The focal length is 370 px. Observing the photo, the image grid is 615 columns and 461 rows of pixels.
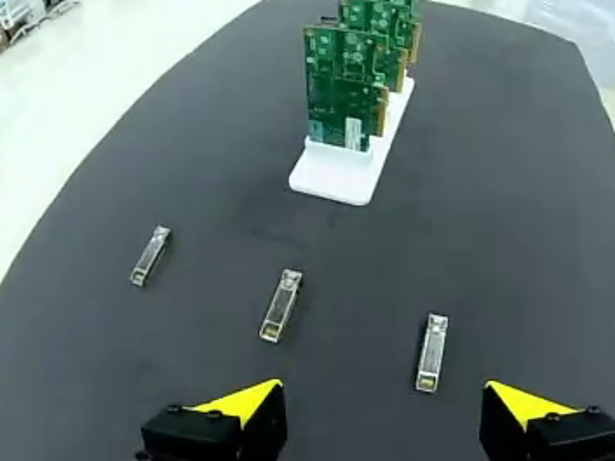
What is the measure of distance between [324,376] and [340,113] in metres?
0.208

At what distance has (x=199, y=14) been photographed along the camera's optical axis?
263.0cm

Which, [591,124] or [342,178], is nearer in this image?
[342,178]

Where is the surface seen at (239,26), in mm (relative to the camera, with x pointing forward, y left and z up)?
(601, 145, 373)

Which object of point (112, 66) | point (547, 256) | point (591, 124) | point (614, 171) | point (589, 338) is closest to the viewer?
point (589, 338)

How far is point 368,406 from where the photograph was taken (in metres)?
0.228

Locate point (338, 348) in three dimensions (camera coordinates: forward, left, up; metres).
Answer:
(0.255, -0.021, -0.085)

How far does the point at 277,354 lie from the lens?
0.257 metres

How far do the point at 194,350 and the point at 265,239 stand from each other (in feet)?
0.369

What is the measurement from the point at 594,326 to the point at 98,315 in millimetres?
437

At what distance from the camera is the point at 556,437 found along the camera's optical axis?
59mm

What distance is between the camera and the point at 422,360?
23.6 centimetres

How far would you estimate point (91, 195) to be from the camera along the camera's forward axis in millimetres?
375

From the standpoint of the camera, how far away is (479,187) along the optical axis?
0.336 metres

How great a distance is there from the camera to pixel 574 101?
432 mm

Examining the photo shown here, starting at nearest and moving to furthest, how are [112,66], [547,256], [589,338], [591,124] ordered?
[589,338], [547,256], [591,124], [112,66]

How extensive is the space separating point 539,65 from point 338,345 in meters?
0.579

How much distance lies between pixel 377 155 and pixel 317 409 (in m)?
0.247

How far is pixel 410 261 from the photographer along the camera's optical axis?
292 millimetres

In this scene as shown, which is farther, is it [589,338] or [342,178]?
[342,178]

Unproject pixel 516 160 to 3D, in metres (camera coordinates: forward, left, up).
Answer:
(0.356, -0.228, 0.082)

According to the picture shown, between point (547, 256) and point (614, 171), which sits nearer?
point (547, 256)

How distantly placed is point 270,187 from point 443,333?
8.16 inches
